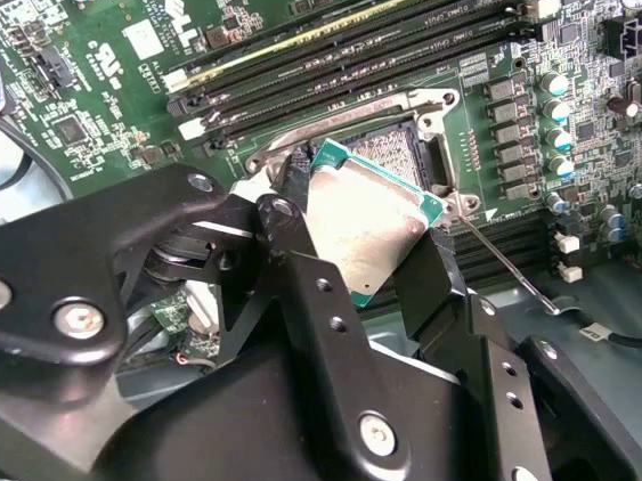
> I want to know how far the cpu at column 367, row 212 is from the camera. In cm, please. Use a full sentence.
The cpu at column 367, row 212 has a depth from the camera of 14.4 cm.
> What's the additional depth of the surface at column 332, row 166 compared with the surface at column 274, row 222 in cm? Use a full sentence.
With the surface at column 274, row 222 set to zero depth, the surface at column 332, row 166 sits at 3.0 cm.
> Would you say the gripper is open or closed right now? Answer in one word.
Open
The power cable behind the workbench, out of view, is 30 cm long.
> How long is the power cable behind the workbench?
The power cable behind the workbench is 30 cm long.
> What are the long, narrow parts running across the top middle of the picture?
They are memory slots on a green circuit board.
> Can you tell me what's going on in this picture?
A black robotic gripper is holding a computer processor near an open socket on a green motherboard.
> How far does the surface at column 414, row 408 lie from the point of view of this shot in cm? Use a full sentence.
The surface at column 414, row 408 sits 7.8 cm from the camera.
